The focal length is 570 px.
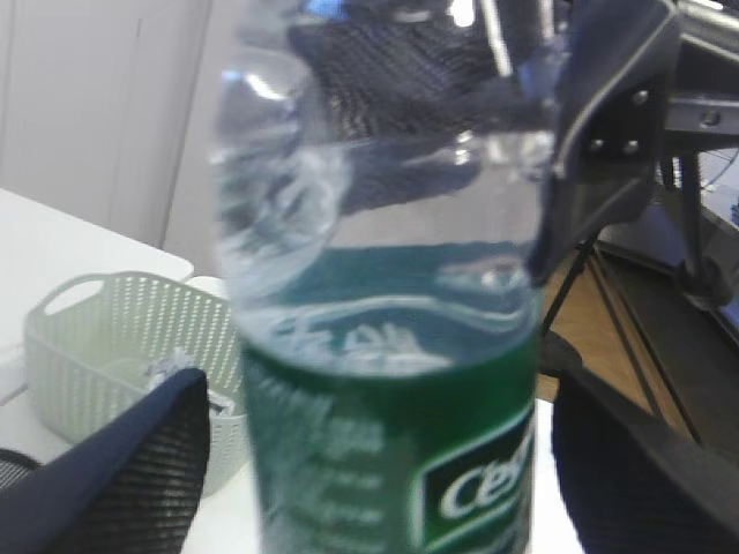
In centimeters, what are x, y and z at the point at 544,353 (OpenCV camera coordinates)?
(86.6, 47.2, 285.4)

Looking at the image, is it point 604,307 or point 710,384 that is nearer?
point 710,384

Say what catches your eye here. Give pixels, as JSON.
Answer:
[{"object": "bottle", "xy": [387, 346]}]

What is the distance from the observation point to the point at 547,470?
64.6 cm

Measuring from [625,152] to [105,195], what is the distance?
1573 mm

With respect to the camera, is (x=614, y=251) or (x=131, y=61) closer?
(x=131, y=61)

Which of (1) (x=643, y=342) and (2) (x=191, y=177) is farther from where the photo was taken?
(1) (x=643, y=342)

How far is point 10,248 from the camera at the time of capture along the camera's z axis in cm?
75.1

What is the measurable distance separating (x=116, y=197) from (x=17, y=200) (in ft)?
2.263

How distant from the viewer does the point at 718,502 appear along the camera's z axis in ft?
0.234

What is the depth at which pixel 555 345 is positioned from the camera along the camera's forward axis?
2.976 m

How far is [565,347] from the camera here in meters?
2.983

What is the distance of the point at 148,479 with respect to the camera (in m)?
0.091

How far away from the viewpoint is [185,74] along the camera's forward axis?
5.437 ft

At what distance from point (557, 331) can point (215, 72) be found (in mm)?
2350

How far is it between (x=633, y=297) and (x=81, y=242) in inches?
156.03

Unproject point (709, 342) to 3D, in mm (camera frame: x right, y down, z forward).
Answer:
(2152, 526, 3650)

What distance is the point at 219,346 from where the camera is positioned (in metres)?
0.593
